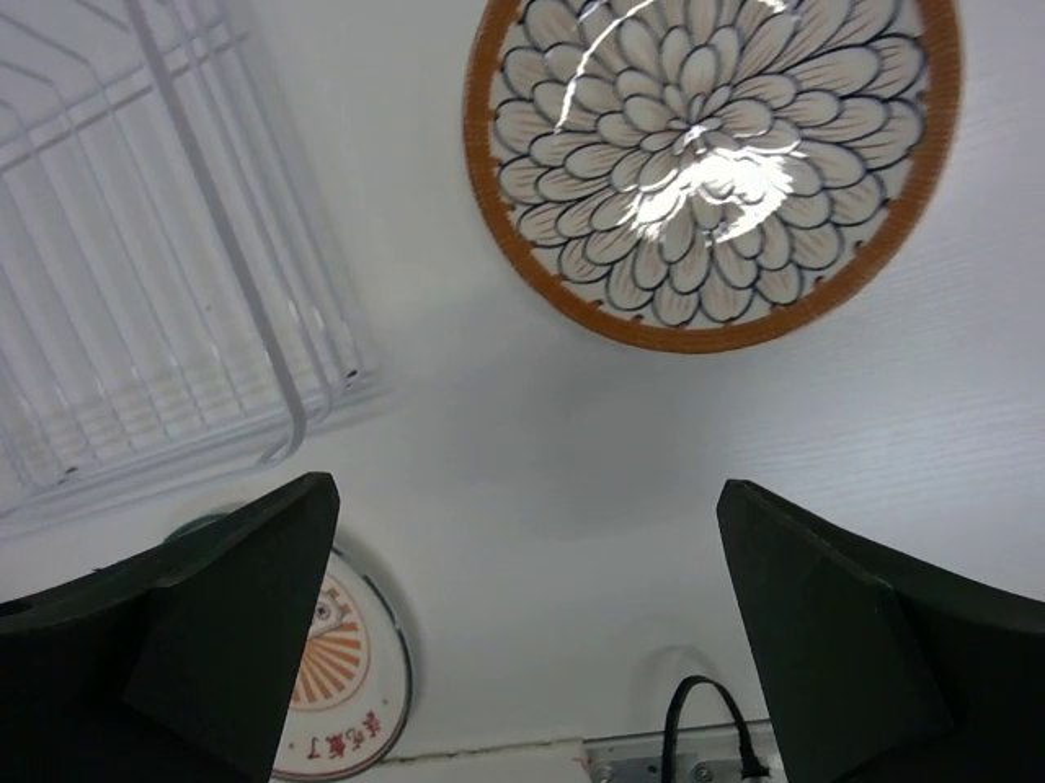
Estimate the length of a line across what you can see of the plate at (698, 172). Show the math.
Real size ≈ 20.6 cm
Edges: (471, 176), (938, 176)
Apparent size = 938 - 471 = 467 px
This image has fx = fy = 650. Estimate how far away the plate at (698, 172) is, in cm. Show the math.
Depth = focal length · real size / apparent size = 650 · 20.6 / 467 = 28.7 cm
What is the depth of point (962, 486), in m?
0.315
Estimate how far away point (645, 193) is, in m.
0.313
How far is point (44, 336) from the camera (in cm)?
41.8
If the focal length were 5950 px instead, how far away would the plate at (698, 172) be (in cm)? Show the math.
Depth = focal length · real size / apparent size = 5950 · 20.6 / 467 = 262.5 cm
